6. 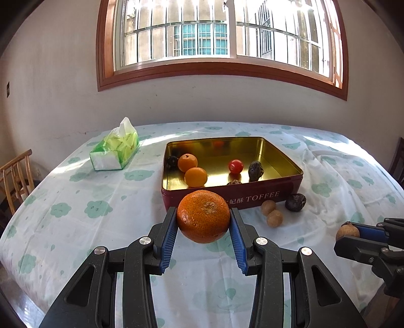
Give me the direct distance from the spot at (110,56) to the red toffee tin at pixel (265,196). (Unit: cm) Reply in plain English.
The 3D distance between the spot at (110,56) and the red toffee tin at pixel (265,196) comes to 103.2 centimetres.
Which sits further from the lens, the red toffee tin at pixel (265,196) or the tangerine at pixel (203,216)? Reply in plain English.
Seen from the camera, of the tangerine at pixel (203,216) and the red toffee tin at pixel (265,196) the further one is the red toffee tin.
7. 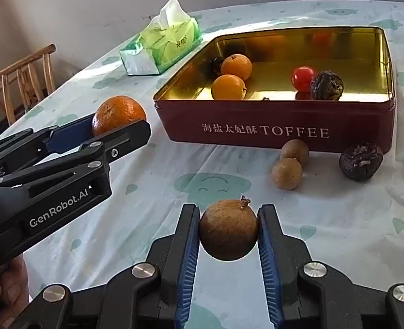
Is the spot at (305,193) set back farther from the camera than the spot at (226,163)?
no
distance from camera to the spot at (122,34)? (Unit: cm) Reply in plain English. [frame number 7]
Looking through the camera, the spot at (122,34) is about 131.6 centimetres away.
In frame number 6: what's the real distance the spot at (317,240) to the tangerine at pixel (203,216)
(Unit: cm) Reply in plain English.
From the spot at (317,240) to the tangerine at pixel (203,216) it is 19.2 centimetres.
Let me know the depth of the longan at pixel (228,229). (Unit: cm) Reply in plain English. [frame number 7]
The longan at pixel (228,229) appears at a camera distance of 11.0 centimetres.
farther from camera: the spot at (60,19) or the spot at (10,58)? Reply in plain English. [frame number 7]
Comparing how far the spot at (60,19) and the spot at (10,58) are from the camera, the farther is the spot at (10,58).
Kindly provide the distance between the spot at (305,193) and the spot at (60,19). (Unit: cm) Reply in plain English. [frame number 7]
The distance separating the spot at (305,193) and the spot at (60,19) is roughly 195.0 centimetres.
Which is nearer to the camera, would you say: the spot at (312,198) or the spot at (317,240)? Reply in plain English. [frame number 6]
Of the two, the spot at (312,198) and the spot at (317,240), the one nearest the camera is the spot at (317,240).
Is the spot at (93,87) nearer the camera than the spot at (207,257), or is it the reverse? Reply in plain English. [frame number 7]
When the spot at (93,87) and the spot at (207,257) are compared by distance to the camera, the closer is the spot at (207,257).
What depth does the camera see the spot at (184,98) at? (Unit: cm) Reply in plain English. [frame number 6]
The distance from the camera to the spot at (184,98) is 70.6 centimetres.
